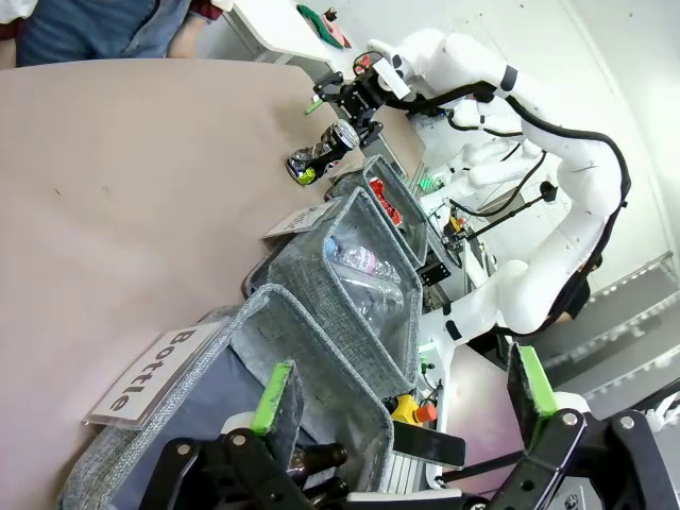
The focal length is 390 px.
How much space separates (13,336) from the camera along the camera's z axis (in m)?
0.237

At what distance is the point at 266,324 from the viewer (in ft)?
1.328

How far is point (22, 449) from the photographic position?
19.1cm
